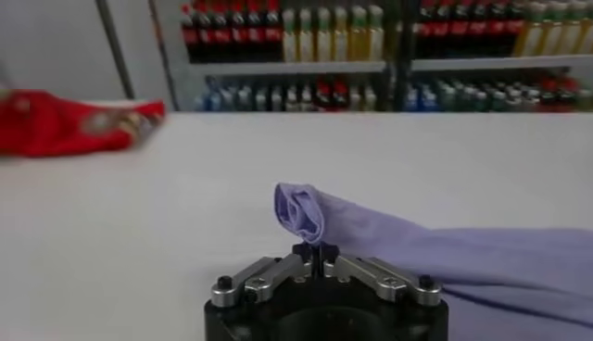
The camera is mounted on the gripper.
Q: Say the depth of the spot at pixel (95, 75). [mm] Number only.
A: 2034
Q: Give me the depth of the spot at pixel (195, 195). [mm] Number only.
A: 401
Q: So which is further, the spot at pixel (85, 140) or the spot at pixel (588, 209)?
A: spot at pixel (85, 140)
